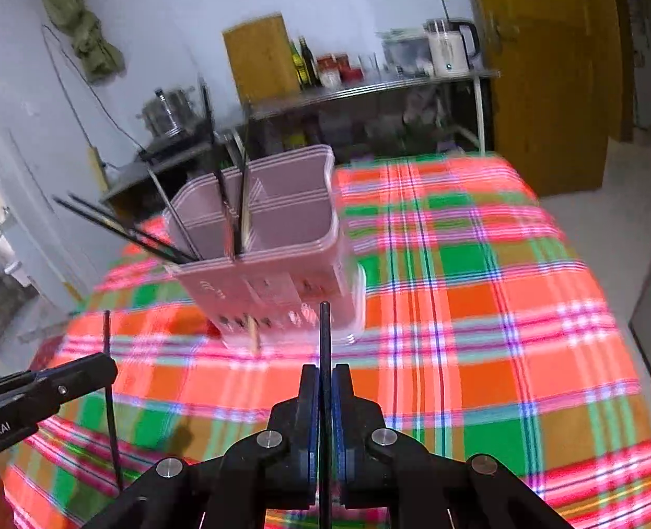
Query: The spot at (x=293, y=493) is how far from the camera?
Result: 59 millimeters.
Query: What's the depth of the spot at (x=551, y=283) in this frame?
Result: 250 millimeters.
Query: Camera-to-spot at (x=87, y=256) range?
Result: 1196 millimeters.
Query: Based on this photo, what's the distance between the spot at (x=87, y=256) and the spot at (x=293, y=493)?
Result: 1582 millimeters.
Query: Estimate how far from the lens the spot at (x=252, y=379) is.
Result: 273 millimeters.
